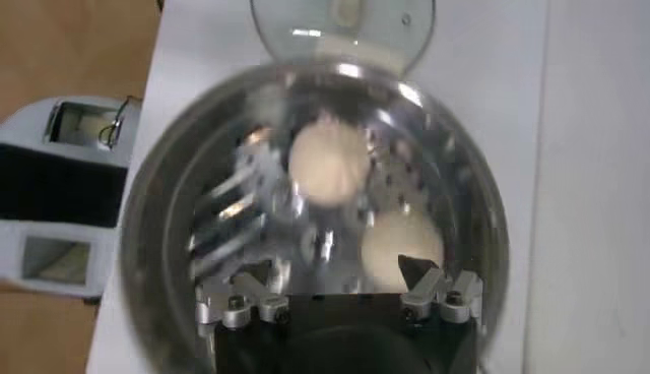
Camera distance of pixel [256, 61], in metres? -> 0.497 m
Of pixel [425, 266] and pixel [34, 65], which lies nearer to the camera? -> Pixel [425, 266]
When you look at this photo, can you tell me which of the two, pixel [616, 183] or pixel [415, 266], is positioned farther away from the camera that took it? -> Pixel [616, 183]
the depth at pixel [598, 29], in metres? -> 0.558 m
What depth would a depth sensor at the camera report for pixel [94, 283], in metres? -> 0.921 m
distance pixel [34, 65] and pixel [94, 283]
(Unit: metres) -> 0.857 m
